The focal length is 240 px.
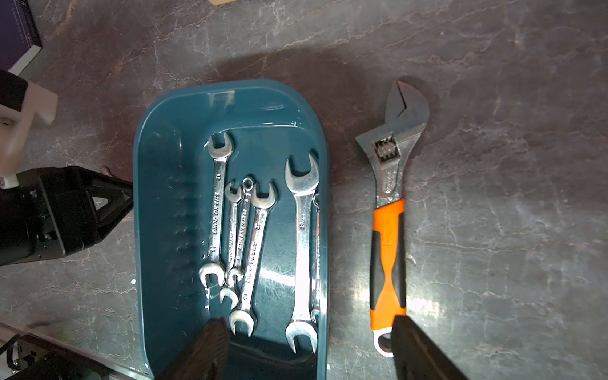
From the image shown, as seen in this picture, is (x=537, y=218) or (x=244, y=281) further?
(x=244, y=281)

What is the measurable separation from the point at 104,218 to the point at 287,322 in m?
0.198

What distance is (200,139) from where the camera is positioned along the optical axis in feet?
0.815

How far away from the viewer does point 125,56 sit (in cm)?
29.0

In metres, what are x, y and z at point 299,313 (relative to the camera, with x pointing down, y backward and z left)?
(0.108, -0.227, 0.004)

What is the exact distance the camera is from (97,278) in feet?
1.075

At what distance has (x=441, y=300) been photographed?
0.191 meters

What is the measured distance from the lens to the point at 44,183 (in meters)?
0.187

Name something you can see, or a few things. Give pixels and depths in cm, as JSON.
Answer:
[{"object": "storage box", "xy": [165, 168], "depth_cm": 22.7}, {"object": "orange-handled adjustable wrench", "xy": [389, 221], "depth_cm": 18.8}]

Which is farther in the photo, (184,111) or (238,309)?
(238,309)

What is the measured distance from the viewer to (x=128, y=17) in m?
0.286

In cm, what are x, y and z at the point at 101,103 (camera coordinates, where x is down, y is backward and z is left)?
(-10.0, -30.8, 25.2)

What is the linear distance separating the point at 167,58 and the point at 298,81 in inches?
6.19

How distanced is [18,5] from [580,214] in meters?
0.650

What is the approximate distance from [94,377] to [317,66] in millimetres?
459

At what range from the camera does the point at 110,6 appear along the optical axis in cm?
29.4

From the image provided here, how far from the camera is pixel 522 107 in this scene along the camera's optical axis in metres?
0.170

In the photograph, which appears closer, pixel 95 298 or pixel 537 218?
pixel 537 218
